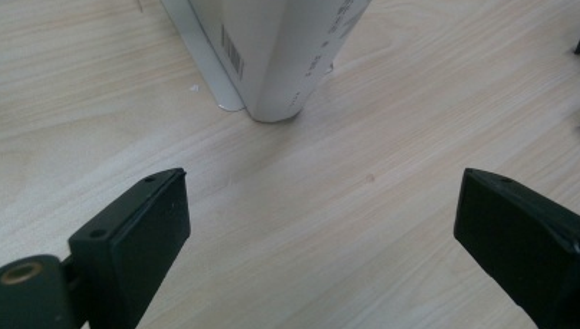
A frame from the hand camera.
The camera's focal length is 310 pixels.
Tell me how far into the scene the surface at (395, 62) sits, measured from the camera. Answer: 24 centimeters.
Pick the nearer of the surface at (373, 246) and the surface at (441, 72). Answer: The surface at (373, 246).
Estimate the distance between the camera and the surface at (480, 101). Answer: 25 centimeters.
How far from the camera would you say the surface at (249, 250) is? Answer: 18 centimeters.
